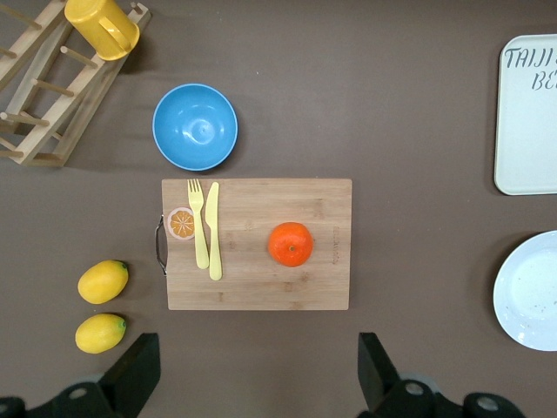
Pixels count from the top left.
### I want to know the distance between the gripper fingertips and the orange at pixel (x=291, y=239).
0.374m

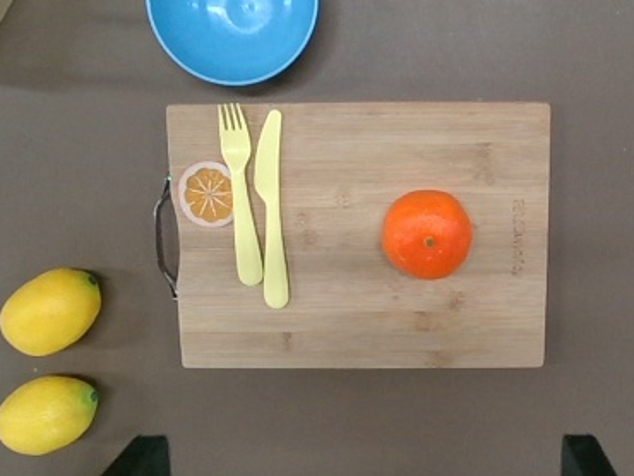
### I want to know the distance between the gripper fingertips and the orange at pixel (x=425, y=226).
0.361m

